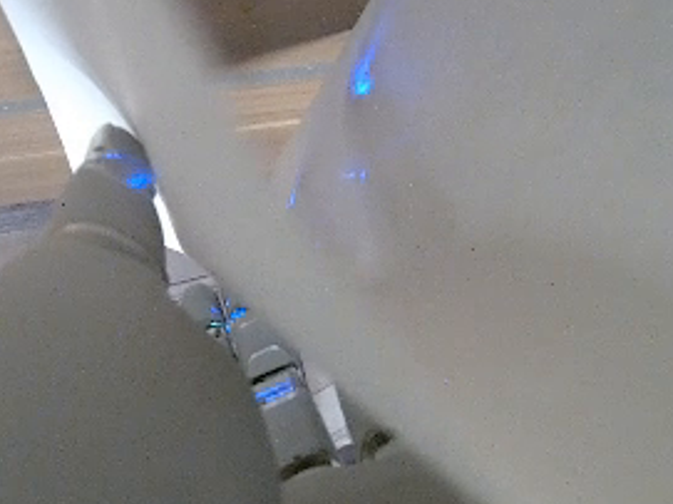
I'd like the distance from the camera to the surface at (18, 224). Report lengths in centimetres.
Approx. 52.6 cm
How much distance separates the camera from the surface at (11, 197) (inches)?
Approx. 19.4 in
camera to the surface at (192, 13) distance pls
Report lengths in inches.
Approx. 9.2 in
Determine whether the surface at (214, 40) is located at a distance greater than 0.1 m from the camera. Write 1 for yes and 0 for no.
1
